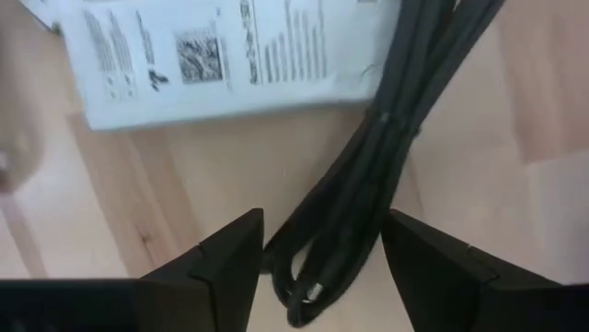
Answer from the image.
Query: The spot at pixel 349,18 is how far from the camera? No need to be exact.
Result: about 96 millimetres
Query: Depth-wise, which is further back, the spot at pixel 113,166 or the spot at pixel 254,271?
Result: the spot at pixel 113,166
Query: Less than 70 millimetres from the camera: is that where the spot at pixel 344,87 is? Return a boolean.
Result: false
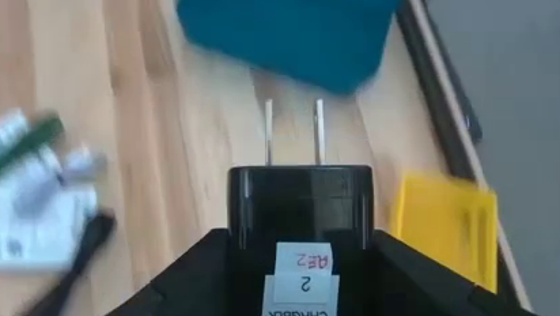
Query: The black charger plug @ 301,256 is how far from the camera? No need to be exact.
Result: about 91 millimetres
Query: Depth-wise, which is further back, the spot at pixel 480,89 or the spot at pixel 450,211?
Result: the spot at pixel 480,89
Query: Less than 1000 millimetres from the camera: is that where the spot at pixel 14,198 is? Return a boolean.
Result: true
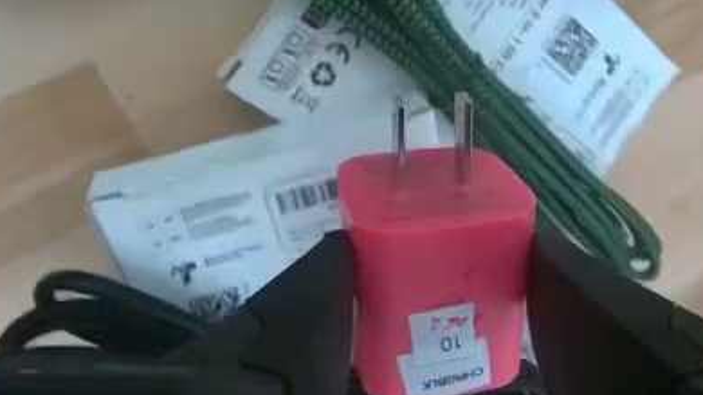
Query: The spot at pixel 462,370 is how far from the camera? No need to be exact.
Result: about 107 millimetres
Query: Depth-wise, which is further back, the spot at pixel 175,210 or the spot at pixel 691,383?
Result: the spot at pixel 175,210
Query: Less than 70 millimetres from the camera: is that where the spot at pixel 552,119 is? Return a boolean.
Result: false
